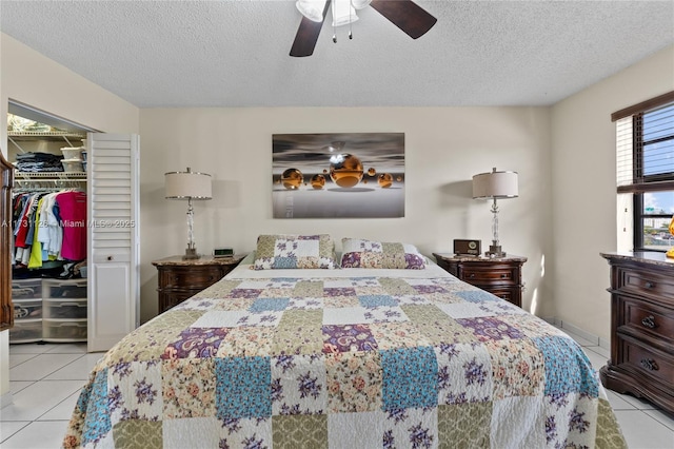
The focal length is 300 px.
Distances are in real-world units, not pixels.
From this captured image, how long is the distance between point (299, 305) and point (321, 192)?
73.0 inches

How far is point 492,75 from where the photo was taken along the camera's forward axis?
2.60m

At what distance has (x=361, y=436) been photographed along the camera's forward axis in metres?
1.10

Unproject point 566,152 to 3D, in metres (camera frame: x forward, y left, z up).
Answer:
(3.16, -2.42, 0.76)

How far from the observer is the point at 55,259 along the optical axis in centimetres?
304

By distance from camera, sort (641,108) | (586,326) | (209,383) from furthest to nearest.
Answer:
(586,326), (641,108), (209,383)

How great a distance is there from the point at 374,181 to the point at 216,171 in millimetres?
1749

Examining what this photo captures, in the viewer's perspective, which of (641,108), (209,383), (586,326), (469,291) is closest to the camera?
(209,383)

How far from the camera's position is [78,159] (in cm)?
310

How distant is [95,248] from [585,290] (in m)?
4.74

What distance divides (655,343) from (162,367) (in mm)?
2717

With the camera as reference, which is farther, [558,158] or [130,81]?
[558,158]

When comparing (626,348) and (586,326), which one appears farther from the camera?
(586,326)

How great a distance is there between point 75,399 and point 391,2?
3.14 metres

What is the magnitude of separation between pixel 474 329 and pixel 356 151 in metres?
2.40

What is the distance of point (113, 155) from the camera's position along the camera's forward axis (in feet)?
9.34

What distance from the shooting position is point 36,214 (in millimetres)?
2908

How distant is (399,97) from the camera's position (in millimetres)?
3059

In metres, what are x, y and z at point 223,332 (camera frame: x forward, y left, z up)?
(1.27, 0.48, -0.46)

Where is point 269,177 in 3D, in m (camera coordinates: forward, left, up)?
(3.32, 0.75, 0.52)

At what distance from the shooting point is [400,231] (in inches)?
132

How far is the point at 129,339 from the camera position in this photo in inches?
48.6

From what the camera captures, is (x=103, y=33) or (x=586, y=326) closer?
(x=103, y=33)
